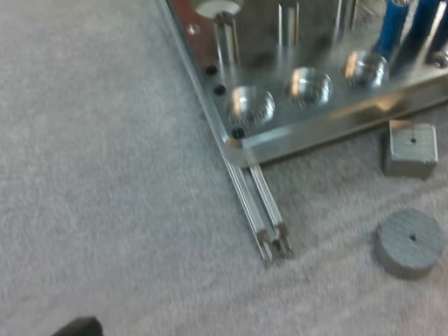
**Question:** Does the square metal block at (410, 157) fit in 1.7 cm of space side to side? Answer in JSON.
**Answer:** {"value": false}

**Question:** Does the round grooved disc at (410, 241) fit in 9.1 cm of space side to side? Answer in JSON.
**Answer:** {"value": true}

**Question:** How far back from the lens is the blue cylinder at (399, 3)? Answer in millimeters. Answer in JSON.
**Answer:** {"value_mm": 432}

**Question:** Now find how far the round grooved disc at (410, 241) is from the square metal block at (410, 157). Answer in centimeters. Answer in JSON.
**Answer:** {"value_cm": 7.4}

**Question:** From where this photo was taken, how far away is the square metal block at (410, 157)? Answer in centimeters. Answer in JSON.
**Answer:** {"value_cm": 44.3}

